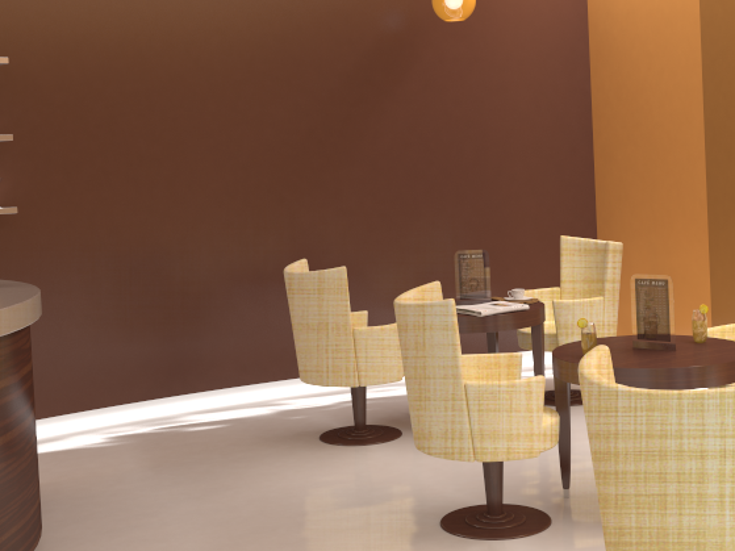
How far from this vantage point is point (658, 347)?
5191 millimetres

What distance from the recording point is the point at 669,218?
782cm

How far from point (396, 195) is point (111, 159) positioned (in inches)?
81.2

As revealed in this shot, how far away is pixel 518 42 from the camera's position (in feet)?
28.0

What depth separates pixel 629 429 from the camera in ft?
9.57

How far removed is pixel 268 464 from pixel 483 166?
10.5 ft

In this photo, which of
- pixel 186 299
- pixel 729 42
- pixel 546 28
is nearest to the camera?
pixel 729 42

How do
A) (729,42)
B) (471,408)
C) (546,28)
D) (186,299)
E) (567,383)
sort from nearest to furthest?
(471,408)
(567,383)
(729,42)
(186,299)
(546,28)

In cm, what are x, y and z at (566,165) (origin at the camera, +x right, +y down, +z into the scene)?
(150, -83, 873)

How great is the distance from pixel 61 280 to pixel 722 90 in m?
4.25

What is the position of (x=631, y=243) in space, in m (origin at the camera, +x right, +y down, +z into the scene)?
(1.90, -0.23, 8.35)

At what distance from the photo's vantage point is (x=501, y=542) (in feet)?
15.8

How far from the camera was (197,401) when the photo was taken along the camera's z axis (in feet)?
26.0

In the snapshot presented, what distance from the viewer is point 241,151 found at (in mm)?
7844

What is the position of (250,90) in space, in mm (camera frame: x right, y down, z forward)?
(-791, -1254, 7841)

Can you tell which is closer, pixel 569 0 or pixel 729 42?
pixel 729 42

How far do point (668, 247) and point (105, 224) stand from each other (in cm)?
373

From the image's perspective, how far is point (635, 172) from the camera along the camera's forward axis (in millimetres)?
8212

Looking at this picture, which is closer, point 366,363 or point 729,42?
point 366,363

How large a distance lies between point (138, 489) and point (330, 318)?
1.33 m

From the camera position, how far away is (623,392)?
2.91 metres

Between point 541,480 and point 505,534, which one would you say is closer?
point 505,534

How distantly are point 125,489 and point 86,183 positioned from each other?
7.31 feet
